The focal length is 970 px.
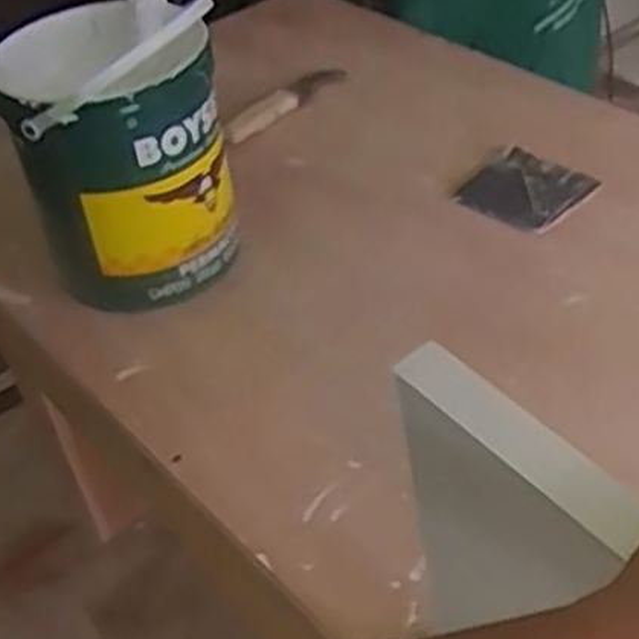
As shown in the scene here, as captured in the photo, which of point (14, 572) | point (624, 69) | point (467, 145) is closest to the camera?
point (467, 145)

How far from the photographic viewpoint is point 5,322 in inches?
33.87

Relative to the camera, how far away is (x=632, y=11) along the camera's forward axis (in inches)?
84.71

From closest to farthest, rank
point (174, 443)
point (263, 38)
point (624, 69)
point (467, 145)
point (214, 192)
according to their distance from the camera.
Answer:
point (174, 443), point (214, 192), point (467, 145), point (263, 38), point (624, 69)

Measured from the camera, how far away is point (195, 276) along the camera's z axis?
813 mm

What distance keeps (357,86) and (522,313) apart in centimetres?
39.9

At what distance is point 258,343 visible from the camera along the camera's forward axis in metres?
0.76

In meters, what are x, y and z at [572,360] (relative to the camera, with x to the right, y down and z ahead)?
(0.189, 0.031, 0.721)

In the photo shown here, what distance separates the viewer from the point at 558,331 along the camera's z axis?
0.74 m

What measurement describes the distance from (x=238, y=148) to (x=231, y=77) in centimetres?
10.0

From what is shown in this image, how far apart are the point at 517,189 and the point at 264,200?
0.760ft

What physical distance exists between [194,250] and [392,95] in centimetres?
34.8

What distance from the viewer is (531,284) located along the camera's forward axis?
78.4 cm

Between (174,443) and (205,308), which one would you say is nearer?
(174,443)

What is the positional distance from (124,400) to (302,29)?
53.2 centimetres

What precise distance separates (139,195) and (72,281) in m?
0.10

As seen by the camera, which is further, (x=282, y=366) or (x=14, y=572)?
(x=14, y=572)

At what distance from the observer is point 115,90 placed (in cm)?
67.7

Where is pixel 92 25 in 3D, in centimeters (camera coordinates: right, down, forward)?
(-18.1, -23.5, 77.5)

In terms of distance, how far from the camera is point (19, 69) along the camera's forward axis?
73.4cm

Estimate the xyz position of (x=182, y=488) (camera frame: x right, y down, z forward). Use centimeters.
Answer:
(-9.7, 11.9, 68.8)

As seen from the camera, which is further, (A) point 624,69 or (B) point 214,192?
(A) point 624,69

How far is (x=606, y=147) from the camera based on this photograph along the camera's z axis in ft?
2.99
